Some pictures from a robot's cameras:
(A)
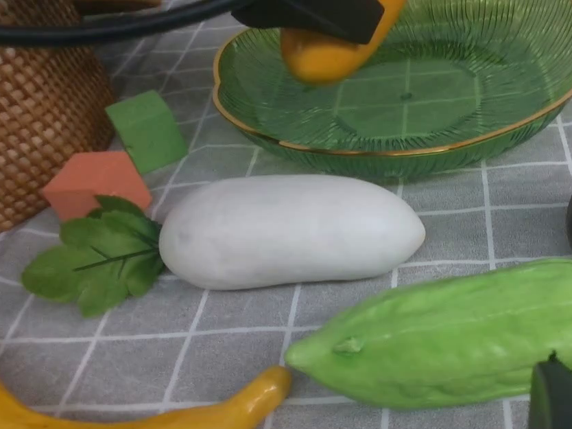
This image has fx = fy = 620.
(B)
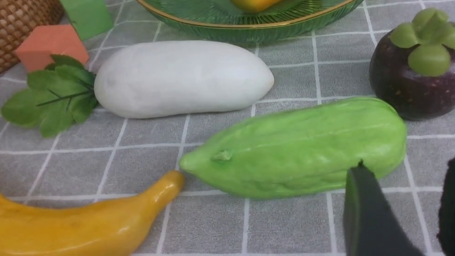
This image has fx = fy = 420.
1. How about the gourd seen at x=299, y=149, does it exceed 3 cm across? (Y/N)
Y
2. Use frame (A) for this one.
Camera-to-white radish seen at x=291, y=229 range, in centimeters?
About 28.0 cm
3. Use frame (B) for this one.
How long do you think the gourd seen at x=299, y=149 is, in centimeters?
About 12.2 cm
